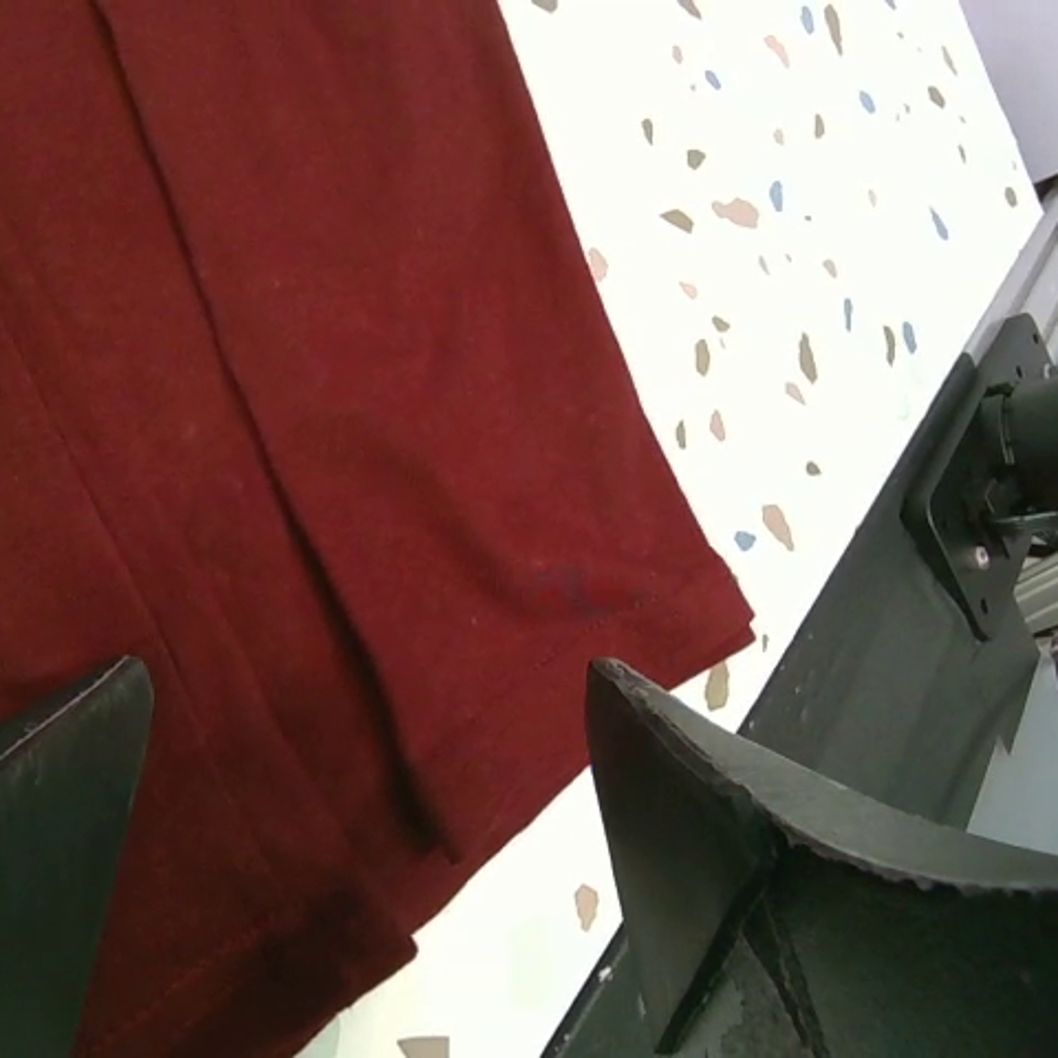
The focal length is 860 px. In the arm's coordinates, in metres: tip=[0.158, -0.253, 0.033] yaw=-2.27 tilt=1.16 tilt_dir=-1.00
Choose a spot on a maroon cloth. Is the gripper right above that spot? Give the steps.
Maroon cloth: pixel (168, 331)
Spot straight below the gripper: (287, 685)
Error right in the picture ≈ -0.030 m
Error up in the picture ≈ 0.068 m
Picture right, in the arm's axes = (cos(yaw), sin(yaw)) = (cos(-2.27), sin(-2.27)) = (-0.644, -0.765)
Picture up, in the arm's axes = (-sin(yaw), cos(yaw)) = (0.765, -0.644)
Move = error right × picture right + error up × picture up = -0.030 × (-0.644, -0.765) + 0.068 × (0.765, -0.644) = (0.071, -0.021) m
Goal = tip + move = (0.158, -0.253) + (0.071, -0.021) = (0.229, -0.274) m
Distance to move = √(0.071² + (-0.021)²) = 0.074 m
Lined up (within 0.02 m)? 0.074 ≥ 0.02, so no
